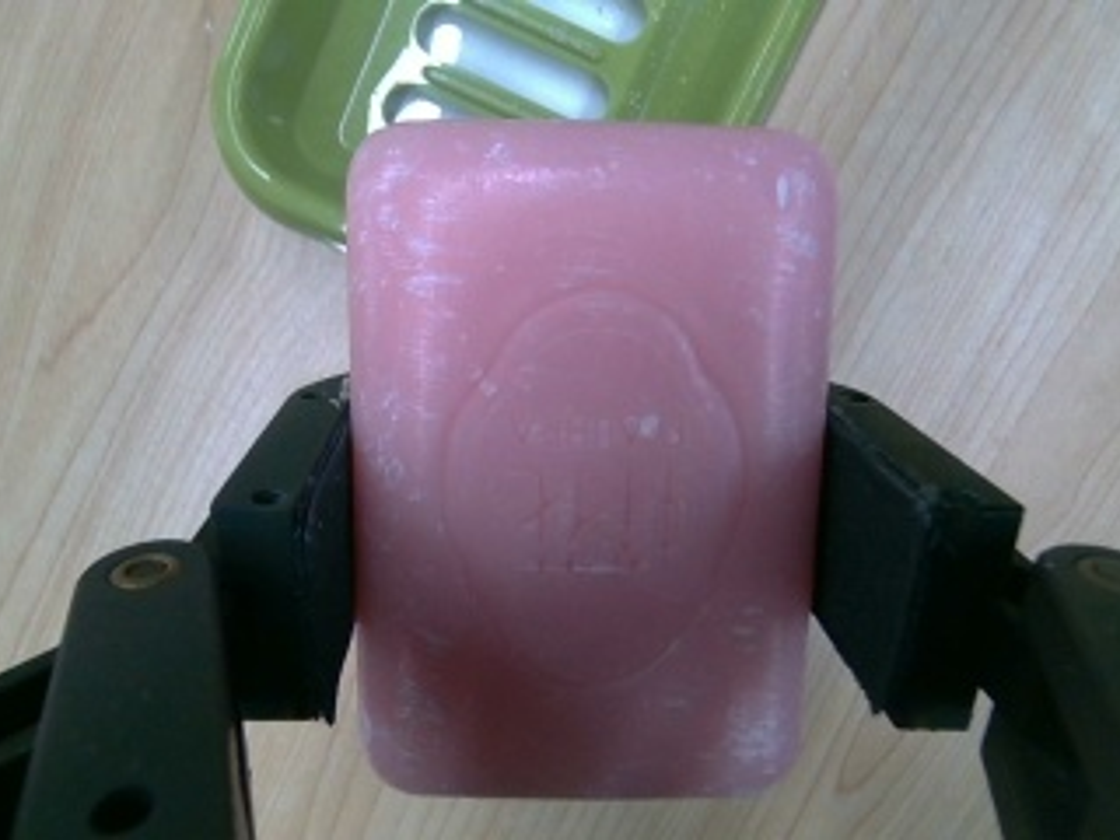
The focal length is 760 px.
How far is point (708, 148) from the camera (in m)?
0.074
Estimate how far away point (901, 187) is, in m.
0.169
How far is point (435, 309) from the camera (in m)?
0.075
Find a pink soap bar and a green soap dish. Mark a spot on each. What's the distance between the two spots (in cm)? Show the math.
Pink soap bar: at (593, 257), depth ≈ 7.4 cm
Green soap dish: at (341, 68), depth ≈ 15.4 cm
Gap across the image ≈ 6.9 cm
Depth gap = 15.4 - 7.4 = 8.0 cm
Distance = √(gap across the image² + depth gap²) = √(6.9² + 8.0²) = 10.6 cm
